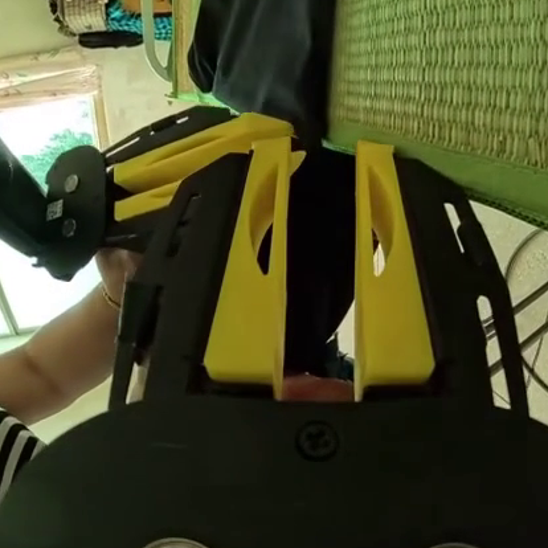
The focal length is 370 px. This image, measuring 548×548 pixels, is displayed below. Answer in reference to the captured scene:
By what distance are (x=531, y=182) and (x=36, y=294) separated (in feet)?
17.00

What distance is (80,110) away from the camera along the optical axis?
3.25 m

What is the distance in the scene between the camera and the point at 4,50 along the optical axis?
2.61m

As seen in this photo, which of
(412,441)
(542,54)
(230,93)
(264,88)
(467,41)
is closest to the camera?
(412,441)

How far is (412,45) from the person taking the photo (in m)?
0.16

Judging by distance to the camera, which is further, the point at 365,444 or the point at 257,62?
the point at 257,62

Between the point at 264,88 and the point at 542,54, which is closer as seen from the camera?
the point at 542,54

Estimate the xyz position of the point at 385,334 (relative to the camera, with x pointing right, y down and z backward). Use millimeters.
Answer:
(21, 12, -72)

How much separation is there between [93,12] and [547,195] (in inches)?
121.30

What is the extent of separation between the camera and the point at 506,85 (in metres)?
0.12

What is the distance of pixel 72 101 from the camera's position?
316.1cm

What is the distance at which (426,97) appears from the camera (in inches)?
6.46

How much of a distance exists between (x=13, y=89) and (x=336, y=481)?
13.458 ft

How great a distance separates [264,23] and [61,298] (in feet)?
16.10

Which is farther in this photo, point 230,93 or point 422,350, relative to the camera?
point 230,93

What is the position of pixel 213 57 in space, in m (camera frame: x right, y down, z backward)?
(-0.096, -0.304, -0.475)

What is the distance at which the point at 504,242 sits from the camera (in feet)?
2.89

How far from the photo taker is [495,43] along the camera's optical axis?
0.384 ft

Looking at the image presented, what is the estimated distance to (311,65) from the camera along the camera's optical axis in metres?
0.26

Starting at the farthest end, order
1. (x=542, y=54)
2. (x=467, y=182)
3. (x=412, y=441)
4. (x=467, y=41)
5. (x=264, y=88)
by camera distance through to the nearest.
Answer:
(x=264, y=88) → (x=467, y=182) → (x=467, y=41) → (x=542, y=54) → (x=412, y=441)

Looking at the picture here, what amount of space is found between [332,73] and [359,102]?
0.05 meters

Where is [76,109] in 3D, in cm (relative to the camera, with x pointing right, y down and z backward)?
(-204.3, -148.6, -322.6)

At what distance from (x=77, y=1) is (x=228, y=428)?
3.06m
